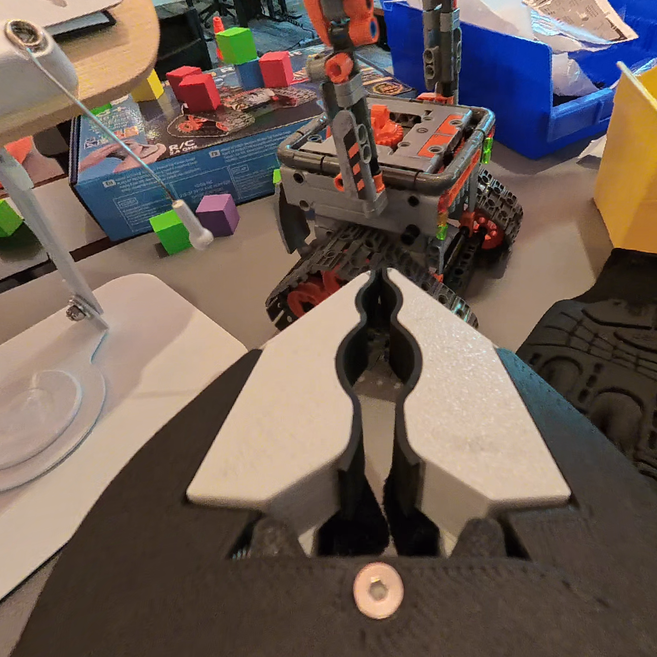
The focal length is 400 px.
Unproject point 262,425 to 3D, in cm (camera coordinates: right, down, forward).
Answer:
(-1.2, 1.8, 7.9)

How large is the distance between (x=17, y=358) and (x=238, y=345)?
0.15 m

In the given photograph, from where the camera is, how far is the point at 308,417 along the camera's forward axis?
0.08m

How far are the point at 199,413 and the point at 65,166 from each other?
1616 millimetres

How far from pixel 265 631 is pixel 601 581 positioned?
44 millimetres

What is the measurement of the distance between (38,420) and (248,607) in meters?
0.26

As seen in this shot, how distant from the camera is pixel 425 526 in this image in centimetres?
18.3

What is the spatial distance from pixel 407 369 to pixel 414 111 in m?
0.18

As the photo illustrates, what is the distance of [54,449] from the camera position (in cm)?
24.5

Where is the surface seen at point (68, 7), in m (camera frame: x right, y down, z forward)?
(-0.103, -0.131, 0.173)

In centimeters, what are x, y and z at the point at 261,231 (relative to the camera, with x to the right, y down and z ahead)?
(-5.5, -8.8, 36.4)

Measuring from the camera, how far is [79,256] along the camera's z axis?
38.7 centimetres

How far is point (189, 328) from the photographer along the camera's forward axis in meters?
0.29

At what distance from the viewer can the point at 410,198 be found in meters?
0.18

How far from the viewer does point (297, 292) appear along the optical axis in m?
0.25

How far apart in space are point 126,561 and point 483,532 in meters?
0.05

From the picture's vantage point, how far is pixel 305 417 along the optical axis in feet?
0.26

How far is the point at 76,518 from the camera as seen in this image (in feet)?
0.72
